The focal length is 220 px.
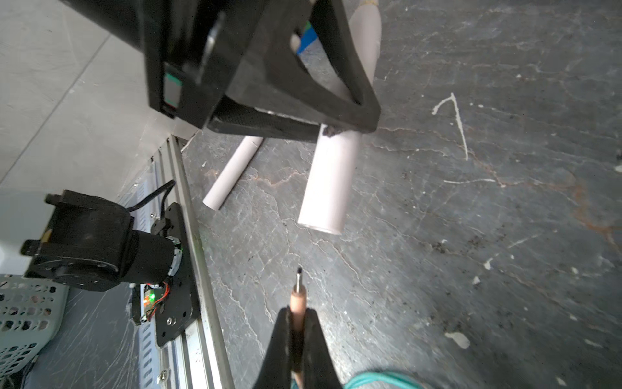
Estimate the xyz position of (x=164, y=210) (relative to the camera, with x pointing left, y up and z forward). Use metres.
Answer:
(0.245, -0.026, 0.396)

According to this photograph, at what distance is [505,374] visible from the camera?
0.424 feet

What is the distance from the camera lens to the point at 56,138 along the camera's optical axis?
435mm

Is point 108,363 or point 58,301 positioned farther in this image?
point 58,301

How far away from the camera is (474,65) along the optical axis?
8.11 inches

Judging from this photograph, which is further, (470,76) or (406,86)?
(406,86)

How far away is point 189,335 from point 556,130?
0.394 meters

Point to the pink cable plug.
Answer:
(298, 286)

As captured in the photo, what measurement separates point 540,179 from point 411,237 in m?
0.092

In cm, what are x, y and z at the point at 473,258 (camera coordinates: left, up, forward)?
(-12.5, -4.2, 15.6)

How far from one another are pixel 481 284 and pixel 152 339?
0.373 meters

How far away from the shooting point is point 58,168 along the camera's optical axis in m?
0.466

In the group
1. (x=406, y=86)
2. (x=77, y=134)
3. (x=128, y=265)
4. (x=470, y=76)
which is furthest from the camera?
(x=77, y=134)

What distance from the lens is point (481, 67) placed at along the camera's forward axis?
0.202 metres

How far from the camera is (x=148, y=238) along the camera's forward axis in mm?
291

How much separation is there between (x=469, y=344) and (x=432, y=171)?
0.121 metres

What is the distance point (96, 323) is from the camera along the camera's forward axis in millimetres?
379

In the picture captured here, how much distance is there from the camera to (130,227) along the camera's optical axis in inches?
10.74
